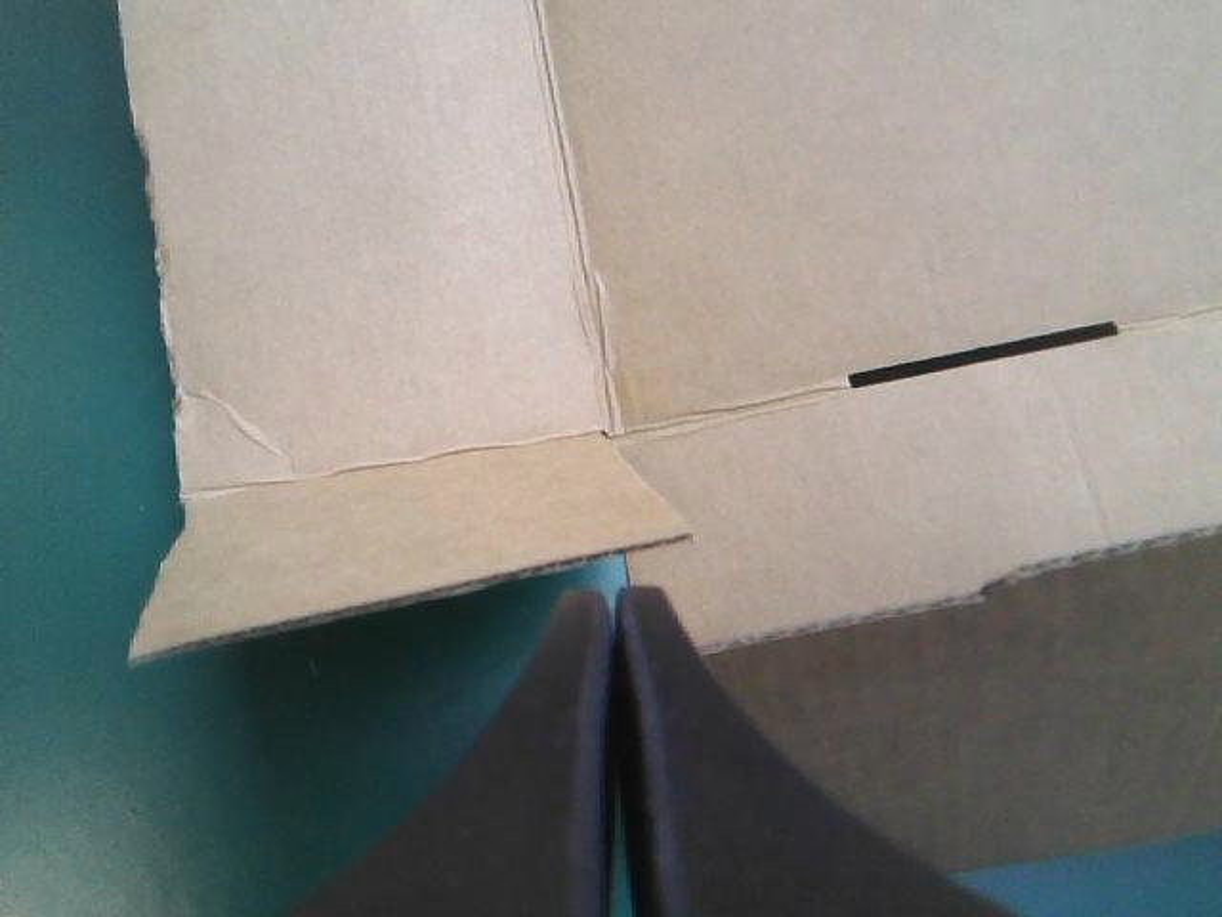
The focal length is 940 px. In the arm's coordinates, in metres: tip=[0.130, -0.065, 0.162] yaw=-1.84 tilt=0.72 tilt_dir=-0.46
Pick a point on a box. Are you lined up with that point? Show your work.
Box: at (829, 287)
Spot straight below the gripper: (543, 698)
Error right in the image ≈ 0.078 m
Error up in the image ≈ 0.105 m
Image right, in the arm's axes = (cos(yaw), sin(yaw)) = (cos(-1.84), sin(-1.84)) = (-0.266, -0.964)
Image up, in the arm's axes = (-sin(yaw), cos(yaw)) = (0.964, -0.266)
Move = error right * image right + error up * image up = 0.078 * (-0.266, -0.964) + 0.105 * (0.964, -0.266) = (0.080, -0.103) m
Target = tip + move = (0.130, -0.065) + (0.080, -0.103) = (0.210, -0.168) m
Length of the move = sqrt(0.080^2 + (-0.103)^2) = 0.130 m
Lined up (within 0.02 m)? 0.130 >= 0.02, so no
